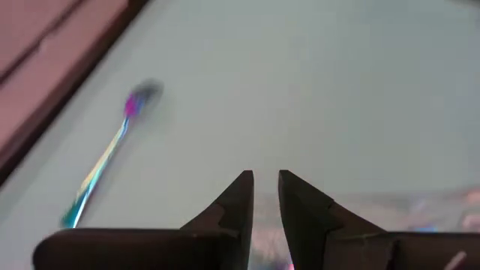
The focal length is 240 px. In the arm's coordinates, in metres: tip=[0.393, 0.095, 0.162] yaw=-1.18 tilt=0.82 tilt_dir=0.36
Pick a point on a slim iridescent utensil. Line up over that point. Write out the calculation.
Slim iridescent utensil: at (147, 90)
Going straight down, the gripper lands at: (247, 227)
Error right in the picture ≈ -0.131 m
Error up in the picture ≈ 0.168 m
Picture right, in the arm's axes = (cos(yaw), sin(yaw)) = (cos(-1.18), sin(-1.18)) = (0.381, -0.925)
Picture up, in the arm's axes = (-sin(yaw), cos(yaw)) = (0.925, 0.381)
Move = error right * picture right + error up * picture up = -0.131 * (0.381, -0.925) + 0.168 * (0.925, 0.381) = (0.105, 0.185) m
Target = tip + move = (0.393, 0.095) + (0.105, 0.185) = (0.498, 0.280) m
Length of the move = sqrt(0.105^2 + 0.185^2) = 0.213 m
Lined up before the move (within 0.02 m)? 0.213 >= 0.02, so no
